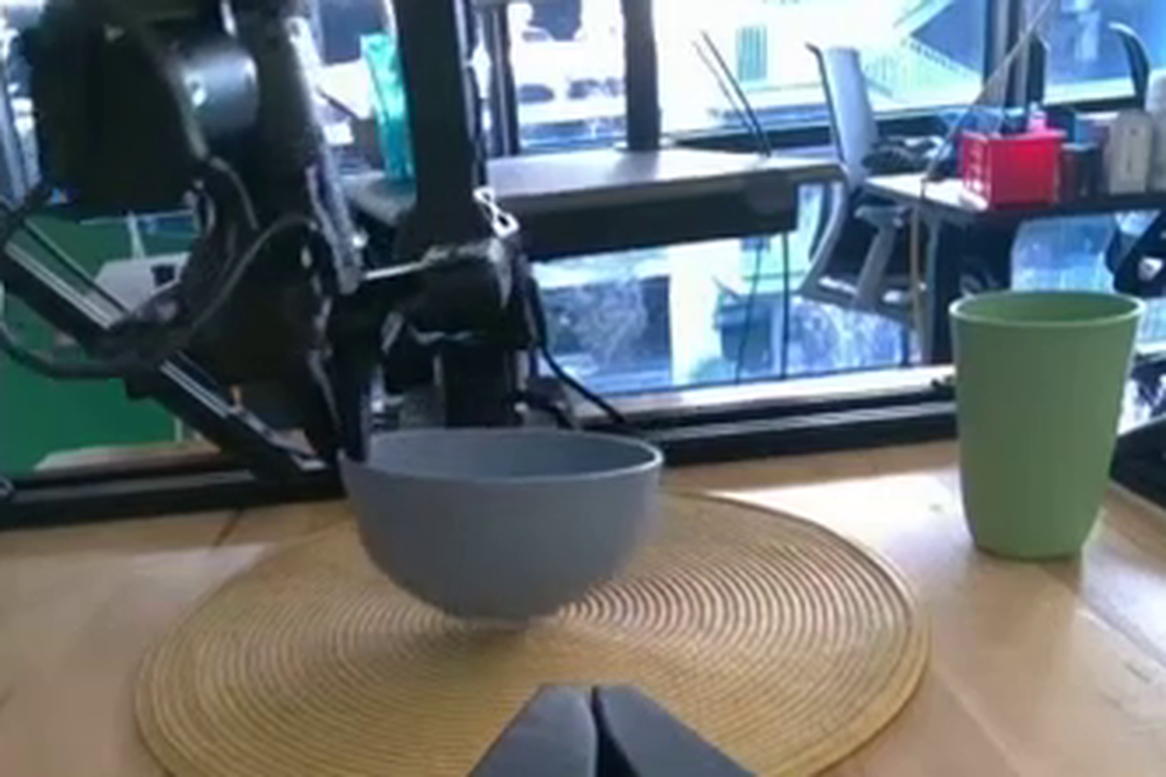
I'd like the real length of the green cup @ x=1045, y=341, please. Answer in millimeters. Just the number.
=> 137
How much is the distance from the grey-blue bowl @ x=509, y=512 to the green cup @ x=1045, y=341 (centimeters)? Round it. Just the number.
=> 27
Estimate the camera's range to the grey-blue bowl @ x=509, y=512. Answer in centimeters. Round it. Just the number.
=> 46
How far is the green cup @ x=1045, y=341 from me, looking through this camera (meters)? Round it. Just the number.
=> 0.52
